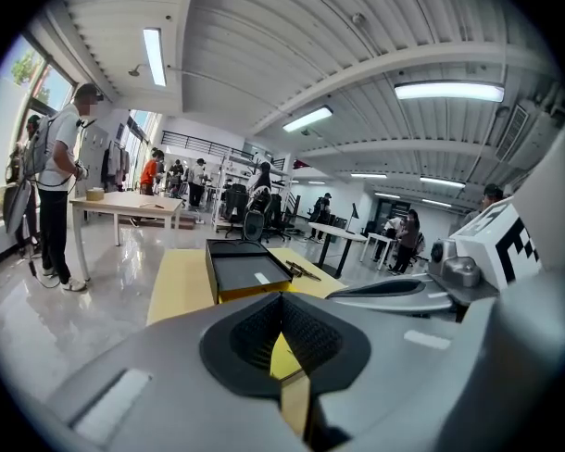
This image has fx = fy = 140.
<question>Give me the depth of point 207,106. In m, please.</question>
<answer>Around 11.455 meters</answer>
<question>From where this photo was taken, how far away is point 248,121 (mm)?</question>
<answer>Around 14657 millimeters</answer>
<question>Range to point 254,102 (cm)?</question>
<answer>Around 1103.7 centimeters</answer>
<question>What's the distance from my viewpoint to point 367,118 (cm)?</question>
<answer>Around 1002.2 centimeters</answer>
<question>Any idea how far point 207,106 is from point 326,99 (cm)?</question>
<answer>Around 1236.4 centimeters</answer>
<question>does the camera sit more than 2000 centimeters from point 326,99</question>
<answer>No</answer>
